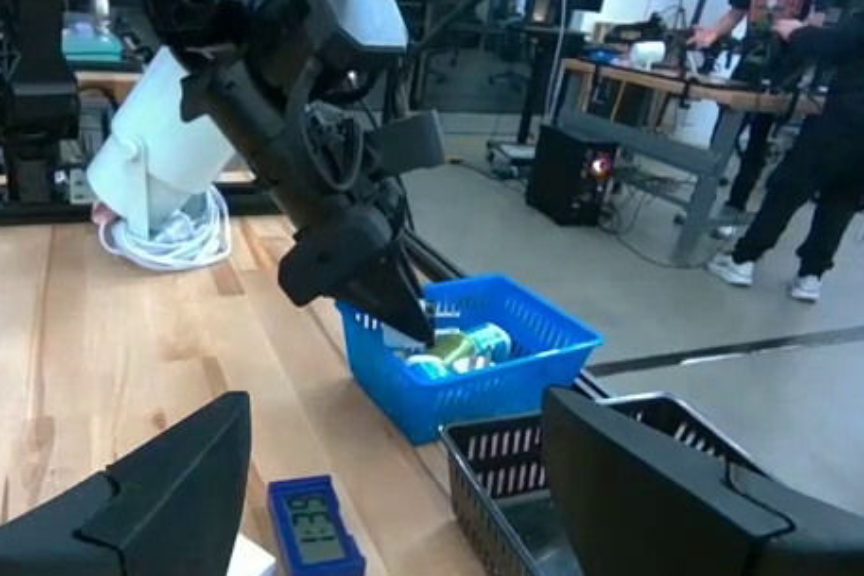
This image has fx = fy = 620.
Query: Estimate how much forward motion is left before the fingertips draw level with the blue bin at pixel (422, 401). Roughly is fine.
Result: 0.23 m
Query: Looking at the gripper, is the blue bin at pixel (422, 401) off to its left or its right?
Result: Right
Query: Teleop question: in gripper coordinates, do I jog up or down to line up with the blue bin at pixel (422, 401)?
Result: Down
